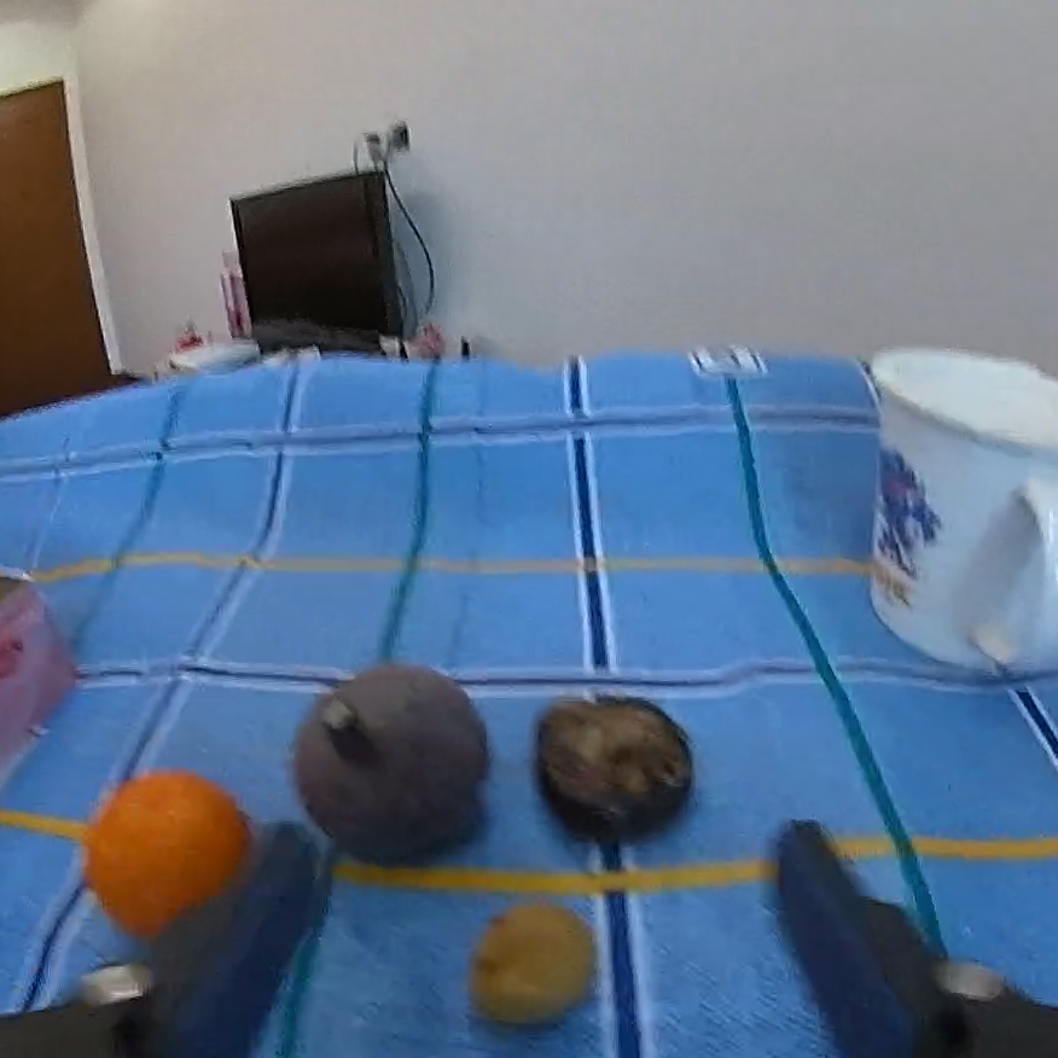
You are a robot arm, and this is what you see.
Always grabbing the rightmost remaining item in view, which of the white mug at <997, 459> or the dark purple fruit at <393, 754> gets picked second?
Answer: the dark purple fruit
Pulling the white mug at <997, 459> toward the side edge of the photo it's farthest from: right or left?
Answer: left
